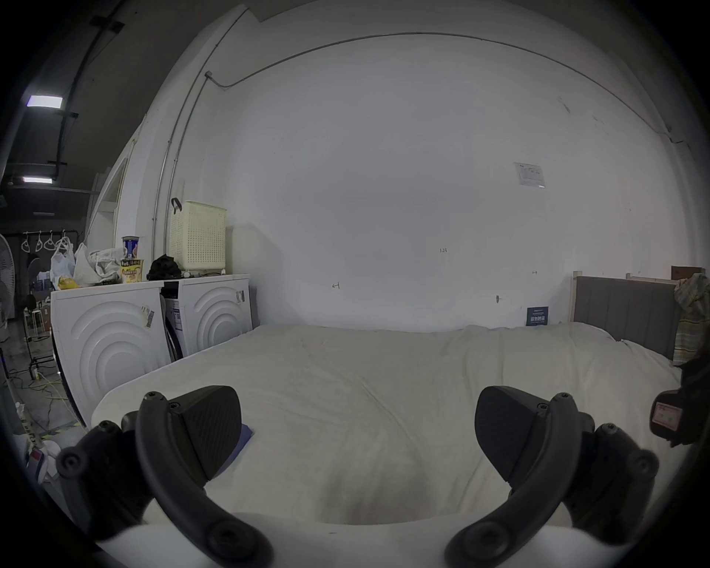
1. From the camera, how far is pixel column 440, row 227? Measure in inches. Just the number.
43.9
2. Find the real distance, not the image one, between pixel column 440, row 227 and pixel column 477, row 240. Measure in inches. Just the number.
9.1
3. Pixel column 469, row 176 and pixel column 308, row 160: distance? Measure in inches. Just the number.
41.8
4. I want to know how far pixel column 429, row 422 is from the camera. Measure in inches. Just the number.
15.4
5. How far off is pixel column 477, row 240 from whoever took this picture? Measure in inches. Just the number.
42.0
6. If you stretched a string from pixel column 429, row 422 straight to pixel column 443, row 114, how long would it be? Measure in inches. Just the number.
65.1
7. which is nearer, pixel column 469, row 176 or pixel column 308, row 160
pixel column 469, row 176
